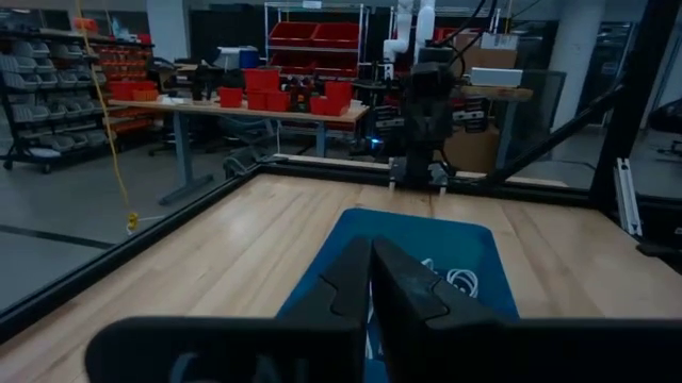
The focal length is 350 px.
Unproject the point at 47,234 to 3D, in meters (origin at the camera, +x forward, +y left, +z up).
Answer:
(2.365, 2.052, -0.271)

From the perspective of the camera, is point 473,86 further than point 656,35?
Yes

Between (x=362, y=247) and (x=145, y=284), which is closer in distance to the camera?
(x=362, y=247)

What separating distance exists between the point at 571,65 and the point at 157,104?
15.809 ft

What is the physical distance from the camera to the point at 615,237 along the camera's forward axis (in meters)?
0.600

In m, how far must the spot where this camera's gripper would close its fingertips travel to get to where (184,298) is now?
0.353

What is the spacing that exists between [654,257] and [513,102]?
7.489 feet

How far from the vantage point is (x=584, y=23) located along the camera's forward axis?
426.5cm

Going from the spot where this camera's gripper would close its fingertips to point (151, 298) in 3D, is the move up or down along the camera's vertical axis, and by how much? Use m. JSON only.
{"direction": "down", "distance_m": 0.097}

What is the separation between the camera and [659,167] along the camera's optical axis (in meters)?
3.868

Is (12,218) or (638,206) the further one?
(12,218)

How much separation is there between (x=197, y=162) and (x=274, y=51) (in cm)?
155.6

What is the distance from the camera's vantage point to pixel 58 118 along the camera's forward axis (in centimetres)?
368.9

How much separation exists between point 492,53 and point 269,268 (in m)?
2.984

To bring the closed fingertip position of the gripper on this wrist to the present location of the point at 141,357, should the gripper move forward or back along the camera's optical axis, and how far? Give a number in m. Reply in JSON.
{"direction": "back", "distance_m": 0.075}

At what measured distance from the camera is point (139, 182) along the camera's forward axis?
3.294 metres

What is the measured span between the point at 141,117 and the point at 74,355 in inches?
188.06

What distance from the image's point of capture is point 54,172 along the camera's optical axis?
351.9cm

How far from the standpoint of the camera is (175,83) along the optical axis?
119.99 inches

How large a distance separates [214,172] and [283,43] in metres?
1.723

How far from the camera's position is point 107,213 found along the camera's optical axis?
2702 mm

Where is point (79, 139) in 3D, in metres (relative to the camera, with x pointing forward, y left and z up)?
(3.879, 3.001, 0.634)

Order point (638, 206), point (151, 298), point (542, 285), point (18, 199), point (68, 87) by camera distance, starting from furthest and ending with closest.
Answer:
point (68, 87) → point (18, 199) → point (638, 206) → point (542, 285) → point (151, 298)

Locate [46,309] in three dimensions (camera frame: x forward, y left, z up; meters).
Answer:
(0.351, 0.306, -0.117)

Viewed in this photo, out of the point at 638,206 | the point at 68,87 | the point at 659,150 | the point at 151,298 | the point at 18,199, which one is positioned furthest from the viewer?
the point at 659,150

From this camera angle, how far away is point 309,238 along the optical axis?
54.3 cm

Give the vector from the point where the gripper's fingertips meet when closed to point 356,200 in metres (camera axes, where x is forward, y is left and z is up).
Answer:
(0.593, -0.016, 0.009)
